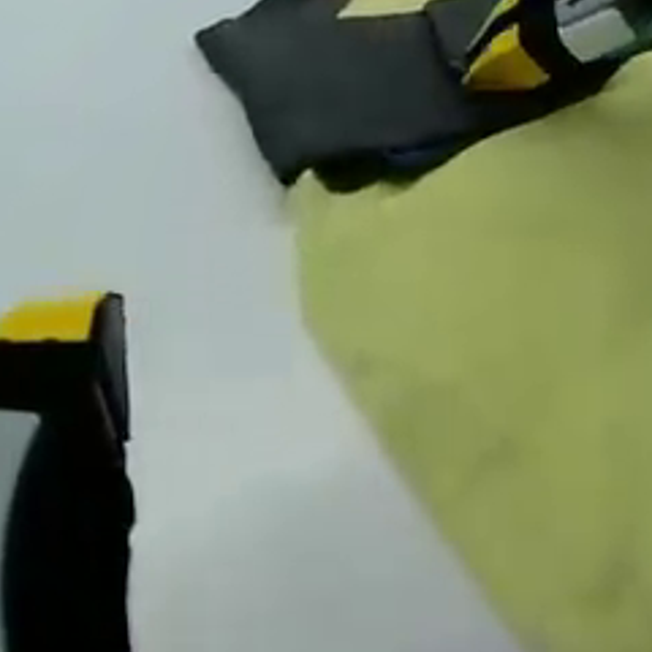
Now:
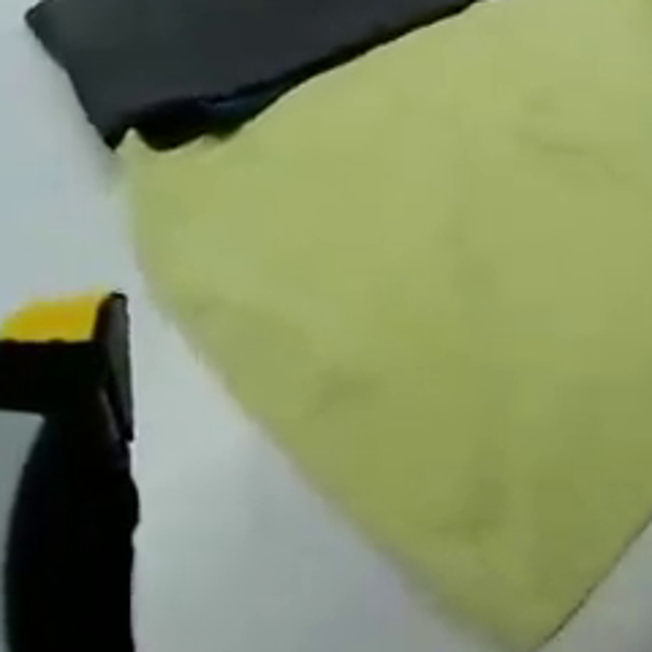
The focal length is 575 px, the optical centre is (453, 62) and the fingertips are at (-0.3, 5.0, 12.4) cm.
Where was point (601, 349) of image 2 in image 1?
out of view
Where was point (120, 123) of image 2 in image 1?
[297, 162]
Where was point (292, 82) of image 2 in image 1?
[472, 138]
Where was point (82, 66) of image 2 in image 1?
[257, 97]
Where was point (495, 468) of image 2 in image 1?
[623, 544]
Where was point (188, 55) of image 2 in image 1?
[368, 98]
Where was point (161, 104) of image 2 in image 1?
[343, 149]
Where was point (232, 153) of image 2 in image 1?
[406, 205]
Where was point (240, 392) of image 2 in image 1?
[393, 454]
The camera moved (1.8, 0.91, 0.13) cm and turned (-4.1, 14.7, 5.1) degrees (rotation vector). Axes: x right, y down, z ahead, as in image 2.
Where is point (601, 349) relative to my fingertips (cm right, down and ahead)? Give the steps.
In image 1: out of view, so can't triangulate
Depth ≈ 17.0 cm
Right of the camera ≈ 4.9 cm
Down from the camera ≈ 9.6 cm
From the fingertips = (right, down, depth) - fingertips = (4.9, 9.6, 17.0) - (-0.3, 5.0, 12.4) = (5.2, 4.6, 4.6) cm
Between the fingers? no
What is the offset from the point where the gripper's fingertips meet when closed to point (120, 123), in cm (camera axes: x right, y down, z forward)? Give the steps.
In image 1: (297, 162)
Lens distortion: too large to triangulate
Depth ≈ 21.1 cm
Right of the camera ≈ -14.0 cm
Down from the camera ≈ 2.6 cm
From the fingertips = (right, down, depth) - fingertips = (-14.0, 2.6, 21.1) - (-0.3, 5.0, 12.4) = (-13.7, -2.4, 8.7) cm
Between the fingers? no
